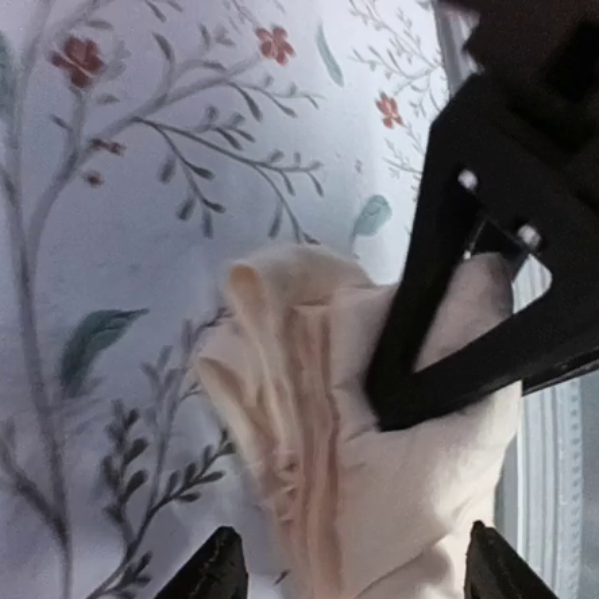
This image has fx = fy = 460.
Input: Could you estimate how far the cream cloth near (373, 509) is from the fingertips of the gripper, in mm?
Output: 14
